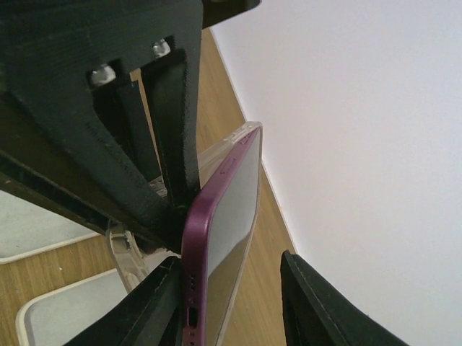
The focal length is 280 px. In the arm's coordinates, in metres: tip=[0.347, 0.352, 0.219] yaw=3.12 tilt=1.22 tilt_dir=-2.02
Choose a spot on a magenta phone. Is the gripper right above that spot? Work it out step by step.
Magenta phone: pixel (204, 262)
Where the gripper would land: (34, 316)
Offset right in the picture ≈ -0.020 m (measured parallel to the ground, though from here the point appears right of the landing spot)
Offset up in the picture ≈ -0.002 m
Picture right, in the arm's axes = (cos(yaw), sin(yaw)) = (cos(3.12), sin(3.12)) = (-1.000, 0.022)
Picture up, in the arm's axes = (-sin(yaw), cos(yaw)) = (-0.022, -1.000)
Move = offset right · picture right + offset up · picture up = -0.020 · (-1.000, 0.022) + (-0.002) · (-0.022, -1.000) = (0.020, 0.002) m
Target = tip + move = (0.347, 0.352) + (0.020, 0.002) = (0.367, 0.354) m
Length of the move = √(0.020² + 0.002²) = 0.02010 m
Lined up (within 0.02 m)? 0.02010 ≥ 0.02, so no
